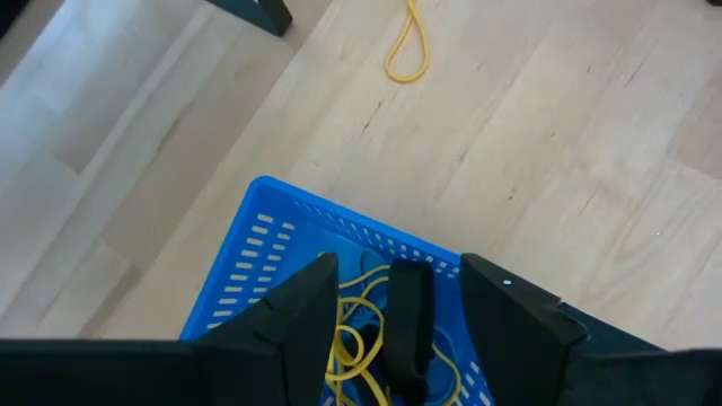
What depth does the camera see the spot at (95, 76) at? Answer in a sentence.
The estimated depth of the spot at (95, 76) from the camera is 28.6 cm.
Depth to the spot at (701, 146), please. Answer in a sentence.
In this image, the depth of the spot at (701, 146) is roughly 20.9 cm.
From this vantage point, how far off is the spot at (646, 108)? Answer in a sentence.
Seen from the camera, the spot at (646, 108) lies at a depth of 21.7 cm.
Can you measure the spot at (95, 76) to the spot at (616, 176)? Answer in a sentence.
The spot at (95, 76) and the spot at (616, 176) sit about 37.9 cm from each other.
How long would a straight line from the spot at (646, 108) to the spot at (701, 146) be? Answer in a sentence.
In the real scene, the spot at (646, 108) and the spot at (701, 146) are separated by 3.5 cm, point to point.
